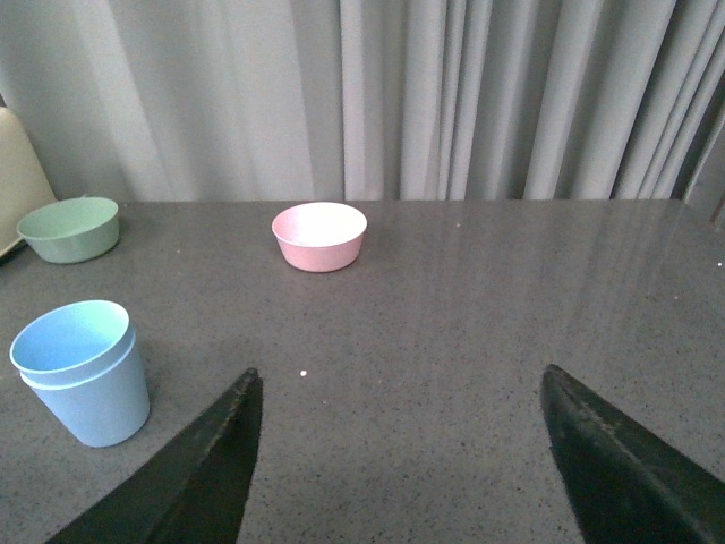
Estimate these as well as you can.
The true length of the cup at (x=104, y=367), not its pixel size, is 115 mm.
